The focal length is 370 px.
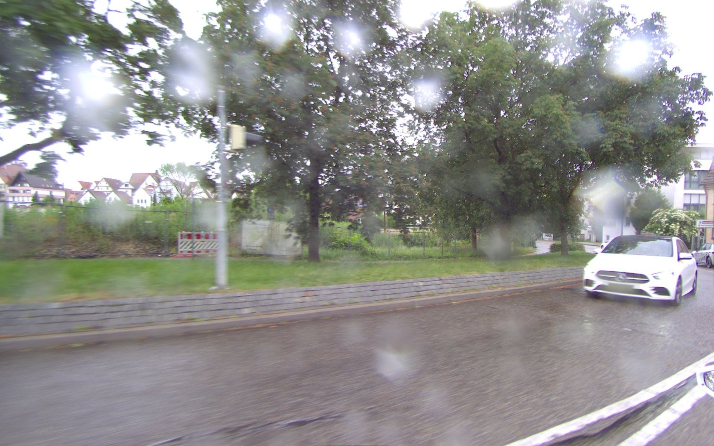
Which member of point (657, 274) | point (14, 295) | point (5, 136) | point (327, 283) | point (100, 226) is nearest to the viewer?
point (14, 295)

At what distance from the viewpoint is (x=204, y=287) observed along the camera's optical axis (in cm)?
596

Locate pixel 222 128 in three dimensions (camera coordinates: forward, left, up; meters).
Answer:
(6.30, 2.36, 1.61)

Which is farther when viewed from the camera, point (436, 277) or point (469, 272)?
point (469, 272)

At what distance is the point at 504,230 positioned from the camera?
697 inches

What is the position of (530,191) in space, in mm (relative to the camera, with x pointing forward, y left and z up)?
(14354, -6673, 1301)

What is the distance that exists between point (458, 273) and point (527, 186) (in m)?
8.10

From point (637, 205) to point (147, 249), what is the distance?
57.3 meters

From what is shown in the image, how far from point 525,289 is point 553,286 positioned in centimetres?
161

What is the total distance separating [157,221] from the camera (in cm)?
1742

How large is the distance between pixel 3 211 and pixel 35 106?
9.29 meters

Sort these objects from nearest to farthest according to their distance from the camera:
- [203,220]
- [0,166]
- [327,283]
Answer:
1. [327,283]
2. [0,166]
3. [203,220]

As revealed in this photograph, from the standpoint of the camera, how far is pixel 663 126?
12.2 meters

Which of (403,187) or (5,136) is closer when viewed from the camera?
(403,187)

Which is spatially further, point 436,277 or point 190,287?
point 436,277

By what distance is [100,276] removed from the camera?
21.1ft

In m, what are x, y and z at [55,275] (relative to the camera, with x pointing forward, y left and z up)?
(6.07, 5.03, -0.79)

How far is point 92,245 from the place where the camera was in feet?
50.0

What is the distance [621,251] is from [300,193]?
9070 millimetres

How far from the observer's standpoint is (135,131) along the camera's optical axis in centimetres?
826

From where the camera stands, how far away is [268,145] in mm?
9538

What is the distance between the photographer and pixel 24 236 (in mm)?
13743

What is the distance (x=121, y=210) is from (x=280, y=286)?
47.6 feet
